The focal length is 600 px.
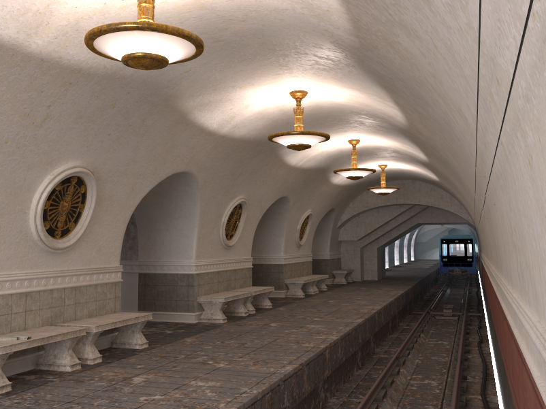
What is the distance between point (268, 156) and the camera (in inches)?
520

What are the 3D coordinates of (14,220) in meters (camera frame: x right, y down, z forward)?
(-3.13, 0.19, 7.29)

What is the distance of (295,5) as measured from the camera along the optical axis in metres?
5.72

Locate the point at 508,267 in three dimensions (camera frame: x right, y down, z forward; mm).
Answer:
(1710, 458, 4404)

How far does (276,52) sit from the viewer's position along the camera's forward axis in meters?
7.66

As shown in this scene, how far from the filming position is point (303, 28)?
645 centimetres

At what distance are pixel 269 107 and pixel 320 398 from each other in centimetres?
487

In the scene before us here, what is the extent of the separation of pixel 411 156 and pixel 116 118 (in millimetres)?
9272

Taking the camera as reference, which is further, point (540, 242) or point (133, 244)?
point (133, 244)

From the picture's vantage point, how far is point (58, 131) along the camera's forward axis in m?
7.30

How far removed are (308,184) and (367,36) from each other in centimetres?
1184

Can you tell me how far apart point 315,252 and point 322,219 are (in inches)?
55.5

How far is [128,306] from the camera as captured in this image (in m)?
12.6

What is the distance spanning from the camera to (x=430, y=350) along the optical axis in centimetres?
1537

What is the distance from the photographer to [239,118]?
1044 centimetres

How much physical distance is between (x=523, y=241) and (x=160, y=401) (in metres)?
4.33

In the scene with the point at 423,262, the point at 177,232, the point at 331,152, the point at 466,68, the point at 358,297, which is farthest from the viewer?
the point at 423,262

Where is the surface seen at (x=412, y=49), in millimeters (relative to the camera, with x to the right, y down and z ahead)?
(1026, -1139, 4413)

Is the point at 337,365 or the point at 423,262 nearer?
the point at 337,365

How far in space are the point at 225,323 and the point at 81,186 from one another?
190 inches

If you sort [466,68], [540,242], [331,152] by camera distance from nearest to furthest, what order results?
[540,242], [466,68], [331,152]

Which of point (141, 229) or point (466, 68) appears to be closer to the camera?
point (466, 68)

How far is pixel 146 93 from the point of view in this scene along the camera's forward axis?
8.00 meters
